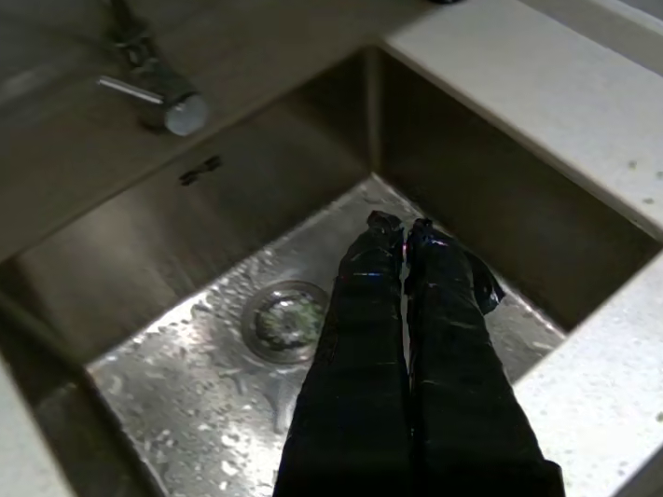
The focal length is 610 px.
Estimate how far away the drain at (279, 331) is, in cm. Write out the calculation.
Physical span ≈ 11.1 cm
Edge pixels: (272, 361), (292, 281)
Span in pixels = √((292 - 272)² + (361 - 281)²) = 82 px
Depth = focal length · physical span / span in pixels = 610 · 11.1 / 82 = 82.6 cm
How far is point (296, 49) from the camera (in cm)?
72.3
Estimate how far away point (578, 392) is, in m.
0.47
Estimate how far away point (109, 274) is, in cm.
67.6
